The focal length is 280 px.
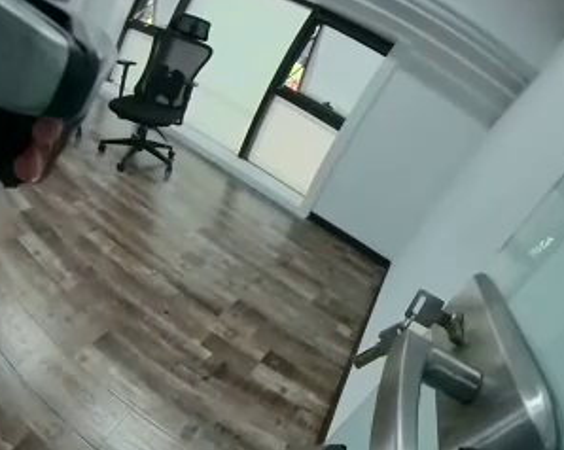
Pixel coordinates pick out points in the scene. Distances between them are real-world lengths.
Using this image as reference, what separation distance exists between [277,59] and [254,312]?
2.228m

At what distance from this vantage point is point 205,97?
301.8 cm

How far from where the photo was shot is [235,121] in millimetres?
2924

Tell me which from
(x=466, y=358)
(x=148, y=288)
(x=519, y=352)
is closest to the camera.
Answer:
(x=519, y=352)

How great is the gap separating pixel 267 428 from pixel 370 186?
6.239 feet

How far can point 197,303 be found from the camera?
1.366 m

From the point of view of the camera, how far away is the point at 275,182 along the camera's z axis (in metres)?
2.831

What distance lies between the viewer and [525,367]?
0.292 feet

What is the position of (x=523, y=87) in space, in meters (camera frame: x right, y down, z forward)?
(1.539, -1.113, 1.539)

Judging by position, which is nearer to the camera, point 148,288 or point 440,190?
point 148,288

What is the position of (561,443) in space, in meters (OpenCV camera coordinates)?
(0.117, 0.094, 0.059)

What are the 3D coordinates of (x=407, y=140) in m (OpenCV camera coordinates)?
(0.901, -0.685, 2.080)

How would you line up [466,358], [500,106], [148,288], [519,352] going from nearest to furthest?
[519,352]
[466,358]
[148,288]
[500,106]

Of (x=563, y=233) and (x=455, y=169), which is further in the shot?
(x=455, y=169)

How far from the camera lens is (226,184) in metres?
2.616

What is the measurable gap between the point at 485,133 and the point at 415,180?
2.141 ft

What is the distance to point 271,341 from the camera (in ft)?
4.319

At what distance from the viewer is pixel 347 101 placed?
2.449 m

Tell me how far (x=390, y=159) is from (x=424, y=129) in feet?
1.142

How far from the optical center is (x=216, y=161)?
9.485 feet

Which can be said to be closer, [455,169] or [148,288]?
[148,288]

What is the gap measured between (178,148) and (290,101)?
1088 mm

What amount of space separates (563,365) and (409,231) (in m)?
2.335
